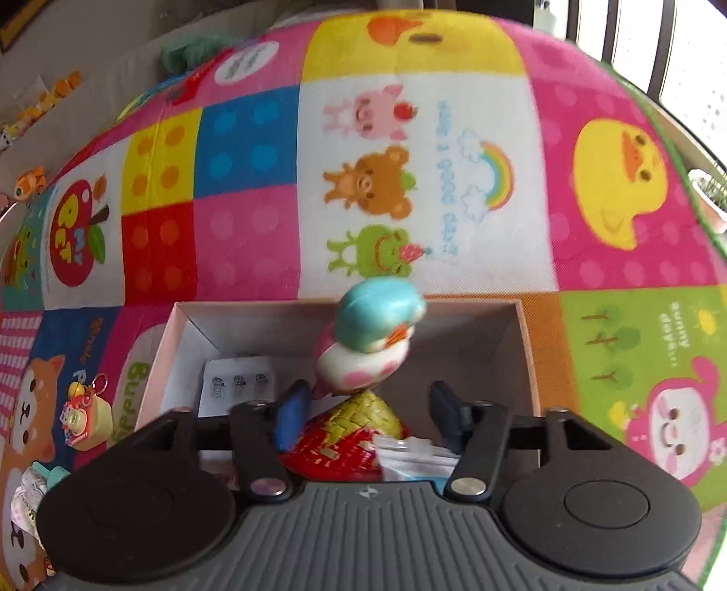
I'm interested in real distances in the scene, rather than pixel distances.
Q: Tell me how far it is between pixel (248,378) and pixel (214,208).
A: 0.156 m.
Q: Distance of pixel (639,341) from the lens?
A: 0.198 m.
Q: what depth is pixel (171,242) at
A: 0.272 m.
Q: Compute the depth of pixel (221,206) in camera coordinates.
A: 0.262 m.
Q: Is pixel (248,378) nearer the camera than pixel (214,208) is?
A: Yes.
